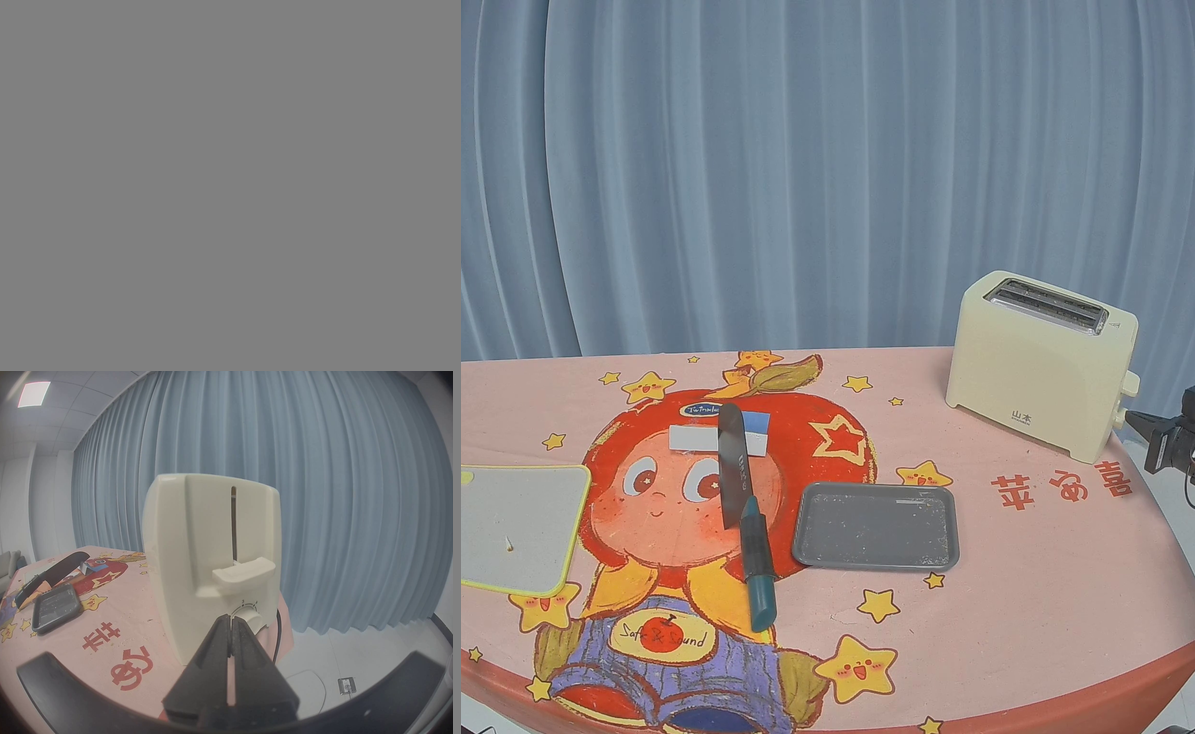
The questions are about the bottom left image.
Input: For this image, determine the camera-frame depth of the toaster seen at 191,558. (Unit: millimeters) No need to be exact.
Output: 86
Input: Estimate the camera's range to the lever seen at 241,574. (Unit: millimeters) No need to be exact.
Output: 91
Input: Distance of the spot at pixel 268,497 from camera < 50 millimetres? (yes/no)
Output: No
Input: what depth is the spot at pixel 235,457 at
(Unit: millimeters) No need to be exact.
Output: 744
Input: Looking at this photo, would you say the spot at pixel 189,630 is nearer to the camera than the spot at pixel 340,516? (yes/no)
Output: Yes
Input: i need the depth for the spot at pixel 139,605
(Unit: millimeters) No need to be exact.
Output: 190
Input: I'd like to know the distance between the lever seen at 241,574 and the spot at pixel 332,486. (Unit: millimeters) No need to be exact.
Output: 883
